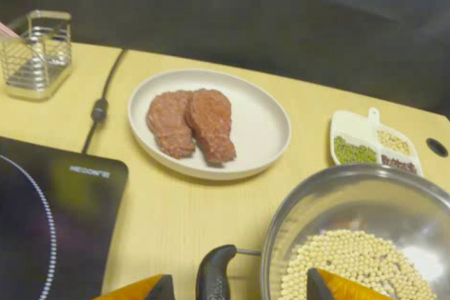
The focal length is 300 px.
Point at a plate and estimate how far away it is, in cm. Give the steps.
Position in the image: (261, 126)
Endpoints: (129, 124), (290, 124)
Size in the image = 290 − 129 = 161 px
Real size ≈ 21.3 cm
Distance = focal length × real size / size in the image = 300 × 21.3 / 161 = 39.7 cm
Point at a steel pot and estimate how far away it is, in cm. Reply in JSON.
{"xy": [425, 226], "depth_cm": 30.1}
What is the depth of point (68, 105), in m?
0.370
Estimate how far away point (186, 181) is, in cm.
32.8
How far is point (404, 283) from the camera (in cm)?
25.8
